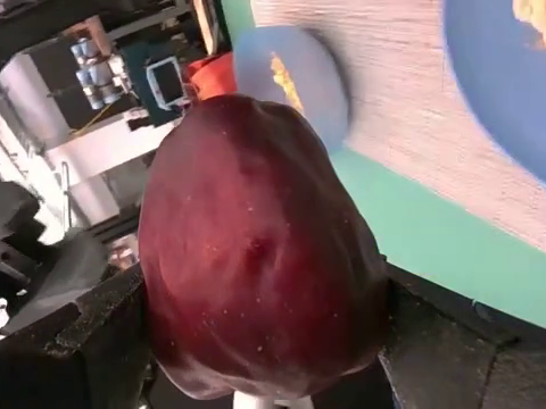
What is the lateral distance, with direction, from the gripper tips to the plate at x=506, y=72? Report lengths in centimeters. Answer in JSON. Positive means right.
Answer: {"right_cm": 14.9}
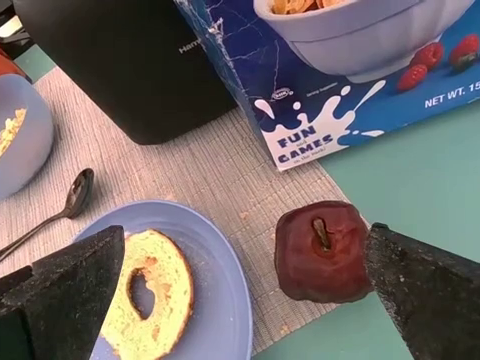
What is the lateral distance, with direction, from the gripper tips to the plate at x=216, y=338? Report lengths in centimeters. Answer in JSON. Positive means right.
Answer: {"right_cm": -0.6}
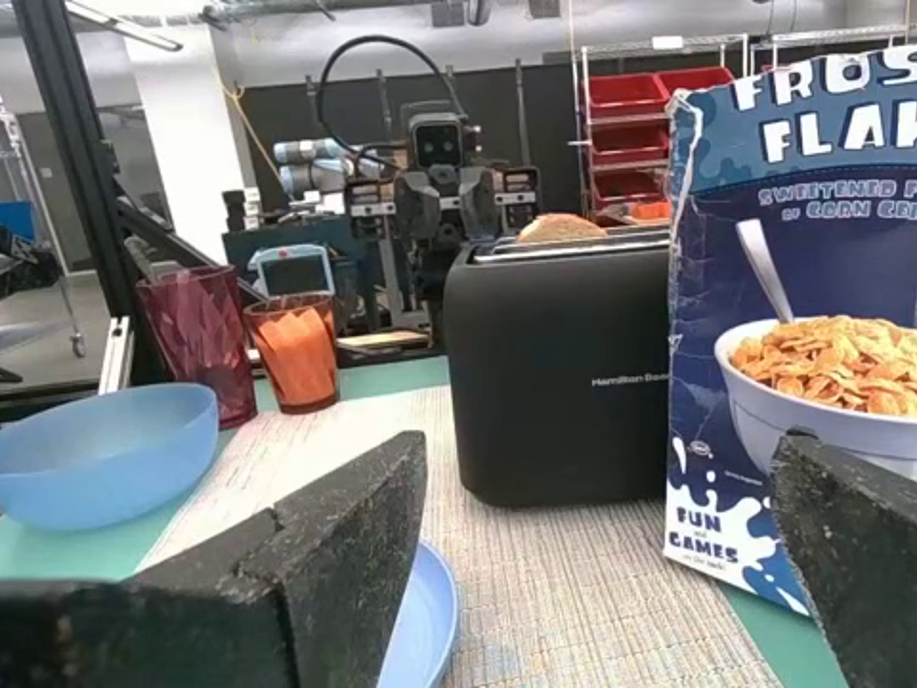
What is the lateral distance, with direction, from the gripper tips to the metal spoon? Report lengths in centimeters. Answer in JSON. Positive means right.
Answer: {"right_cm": 9.7}
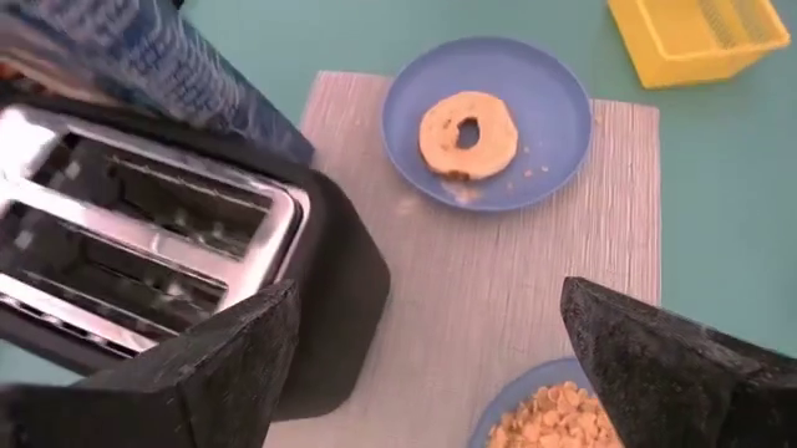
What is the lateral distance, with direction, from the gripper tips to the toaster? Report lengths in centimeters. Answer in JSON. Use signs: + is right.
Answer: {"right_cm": -12.3}
